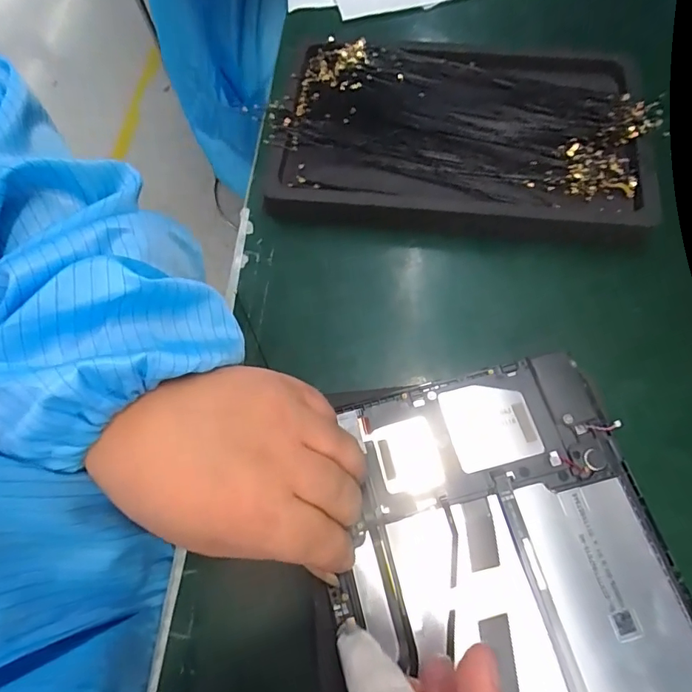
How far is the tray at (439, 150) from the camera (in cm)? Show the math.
Endpoints: (268, 125), (652, 153)
True size ~ 26.8 cm
Apparent size = sqrt((652 - 268)**2 + (153 - 125)**2) = 385 px
Focal length ~ 480 px
Distance from the camera = focal length * true size / apparent size = 480 * 26.8 / 385 = 33.4 cm
